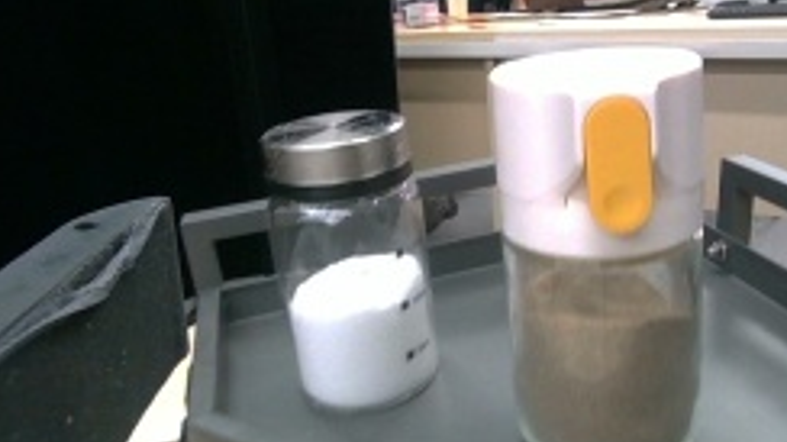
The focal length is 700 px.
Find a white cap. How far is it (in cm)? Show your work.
Location: (598, 108)
Opposite edges: (498, 153), (701, 153)
Apparent size = 701 - 498 = 203 px
Real size ≈ 4.9 cm
Depth = focal length · real size / apparent size = 700 · 4.9 / 203 = 16.9 cm
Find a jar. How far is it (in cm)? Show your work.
Location: (346, 208)
Opposite edges: (274, 271), (424, 250)
Apparent size = √((424 - 274)² + (271 - 250)²) = 151 px
Real size ≈ 5.4 cm
Depth = focal length · real size / apparent size = 700 · 5.4 / 151 = 25.0 cm
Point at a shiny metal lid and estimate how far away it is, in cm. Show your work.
Location: (337, 150)
Opposite edges: (266, 159), (407, 139)
Apparent size = √((407 - 266)² + (159 - 139)²) = 142 px
Real size ≈ 4.7 cm
Depth = focal length · real size / apparent size = 700 · 4.7 / 142 = 23.2 cm
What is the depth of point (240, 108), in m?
1.503
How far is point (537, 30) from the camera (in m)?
1.758
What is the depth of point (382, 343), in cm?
24.5
